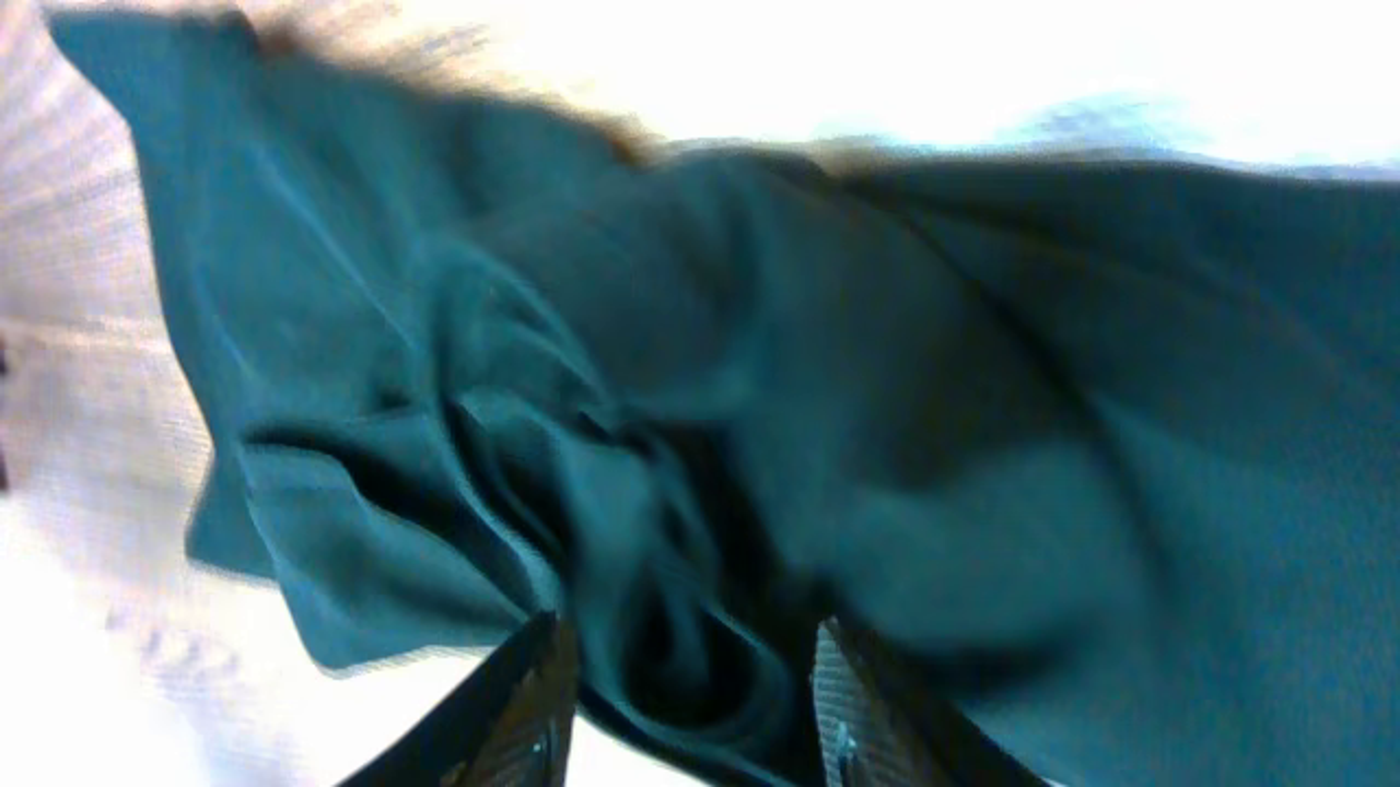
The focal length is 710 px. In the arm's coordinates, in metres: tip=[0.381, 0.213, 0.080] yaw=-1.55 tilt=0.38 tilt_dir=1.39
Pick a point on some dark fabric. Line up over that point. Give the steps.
Dark fabric: at (1129, 545)
Spot straight below the gripper: (829, 415)
Error right in the picture ≈ 0.062 m
Error up in the picture ≈ -0.005 m
Picture right, in the arm's axes = (cos(yaw), sin(yaw)) = (cos(-1.55), sin(-1.55)) = (0.021, -1.000)
Picture up, in the arm's axes = (-sin(yaw), cos(yaw)) = (1.000, 0.021)
Move = error right * picture right + error up * picture up = 0.062 * (0.021, -1.000) + (-0.005) * (1.000, 0.021) = (-0.004, -0.062) m
Target = tip + move = (0.381, 0.213) + (-0.004, -0.062) = (0.377, 0.151) m
Length of the move = sqrt((-0.004)^2 + (-0.062)^2) = 0.062 m
Already lined up (within 0.02 m)? 0.062 >= 0.02, so no
